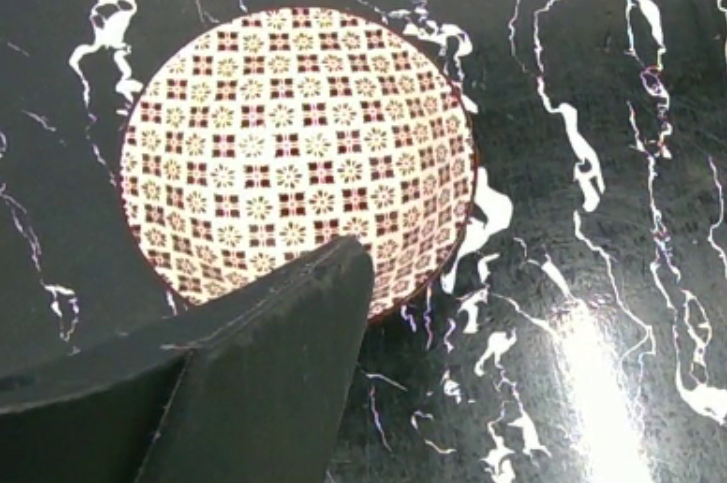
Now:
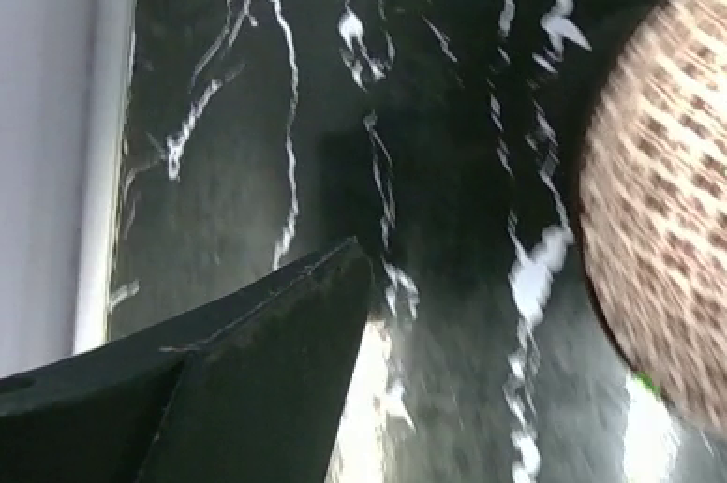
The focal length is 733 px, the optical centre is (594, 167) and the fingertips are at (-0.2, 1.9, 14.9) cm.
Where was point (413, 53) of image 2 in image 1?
[20, 135]
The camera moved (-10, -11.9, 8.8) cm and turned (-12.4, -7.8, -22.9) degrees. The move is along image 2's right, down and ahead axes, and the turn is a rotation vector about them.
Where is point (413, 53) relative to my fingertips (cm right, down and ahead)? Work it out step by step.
Match in image 1: (20, 135)
Lens distortion: small
With the camera's turn undone = (20, 135) rotated by (12.4, 7.8, 22.9) degrees = (219, -214)
Parallax in y = -214 - 53 = -267 px
Pixels from centre = -214 - 167 = -381 px
Depth = (focal length · move down - pixels from centre · move ahead) / parallax = (733 · (-11.9) - (-381) · 8.8) / (-267) = (-8722.7 - (-3352.8)) / (-267) = -5369.9 / (-267) = 20.1 cm
Right of the camera = (x - centre x) · depth / focal length = (413 - 594) · 20.1 / 733 = -5.0 cm
Down from the camera = (y - centre y) · depth / focal length = (53 - 167) · 20.1 / 733 = -3.1 cm
Offset = (right, down, depth) - fingertips = (-5.0, -3.1, 20.1) - (-0.2, 1.9, 14.9) = (-4.8, -5.0, 5.2) cm
If I closed now, would that point be between the fingertips? no
